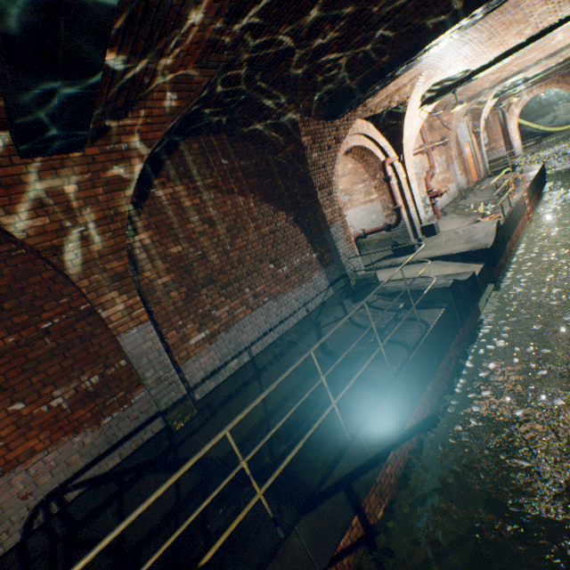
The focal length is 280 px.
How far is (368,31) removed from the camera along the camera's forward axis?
152 inches

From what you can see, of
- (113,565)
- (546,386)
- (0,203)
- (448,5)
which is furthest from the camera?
(546,386)

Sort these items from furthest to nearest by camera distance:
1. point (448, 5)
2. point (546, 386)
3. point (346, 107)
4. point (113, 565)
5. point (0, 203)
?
point (546, 386) > point (346, 107) > point (448, 5) > point (113, 565) > point (0, 203)

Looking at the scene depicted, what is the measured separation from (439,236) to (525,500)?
7.32 m

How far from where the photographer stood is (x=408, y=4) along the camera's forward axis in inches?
140

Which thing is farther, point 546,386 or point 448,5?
point 546,386

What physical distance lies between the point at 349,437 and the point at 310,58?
5.19 m

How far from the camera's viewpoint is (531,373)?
8.90 meters

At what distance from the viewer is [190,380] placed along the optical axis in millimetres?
4602

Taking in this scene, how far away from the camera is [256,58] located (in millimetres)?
3619

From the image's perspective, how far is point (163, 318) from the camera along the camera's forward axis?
4445 millimetres

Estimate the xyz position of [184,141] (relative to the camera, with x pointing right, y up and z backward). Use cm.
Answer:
(-175, 252, -499)

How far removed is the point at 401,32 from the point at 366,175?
690 cm

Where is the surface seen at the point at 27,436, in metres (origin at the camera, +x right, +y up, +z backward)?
(-3.02, -1.78, -3.33)

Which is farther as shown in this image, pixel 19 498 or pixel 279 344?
pixel 279 344

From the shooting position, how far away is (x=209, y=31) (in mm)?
2736

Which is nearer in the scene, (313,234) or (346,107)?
(346,107)

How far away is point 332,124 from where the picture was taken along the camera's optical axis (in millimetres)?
6094

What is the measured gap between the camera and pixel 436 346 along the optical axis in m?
5.24

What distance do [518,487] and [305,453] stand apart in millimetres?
6076

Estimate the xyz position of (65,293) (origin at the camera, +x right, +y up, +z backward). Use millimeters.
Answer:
(-2853, -110, -3703)

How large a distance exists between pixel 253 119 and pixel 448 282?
505 cm

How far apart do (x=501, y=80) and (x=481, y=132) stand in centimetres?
597
